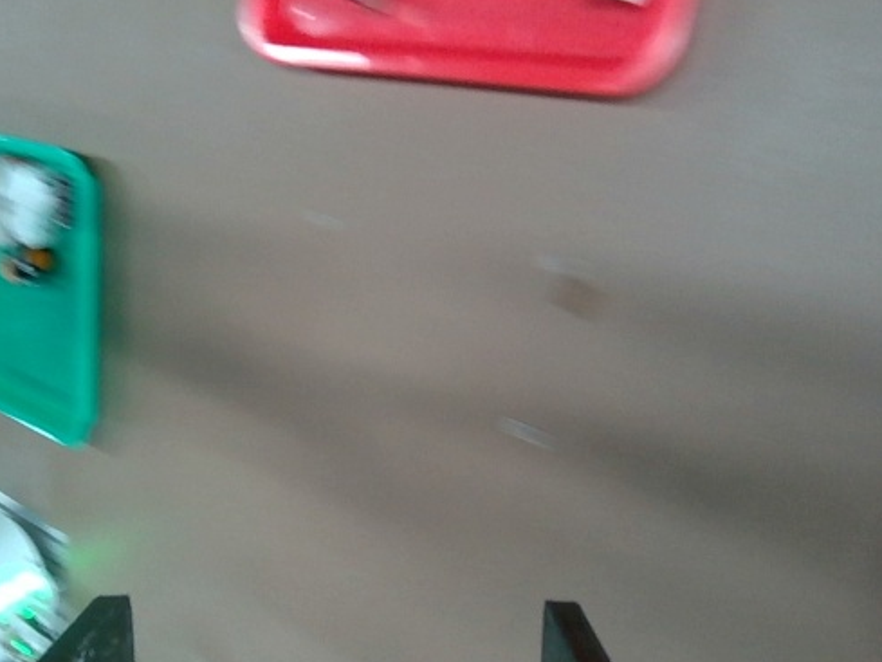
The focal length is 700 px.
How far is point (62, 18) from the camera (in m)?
0.708
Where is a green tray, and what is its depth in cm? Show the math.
Pixel: (22, 340)
Edges: (19, 139), (19, 421)
Span in pixels = 421 - 139 = 282 px
Actual span ≈ 33.0 cm
Depth = focal length * actual span / span in pixels = 700 * 33.0 / 282 = 81.9 cm
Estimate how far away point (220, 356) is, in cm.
69.2
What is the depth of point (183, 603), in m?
0.812
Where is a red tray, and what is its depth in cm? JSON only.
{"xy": [504, 24], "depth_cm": 48.0}
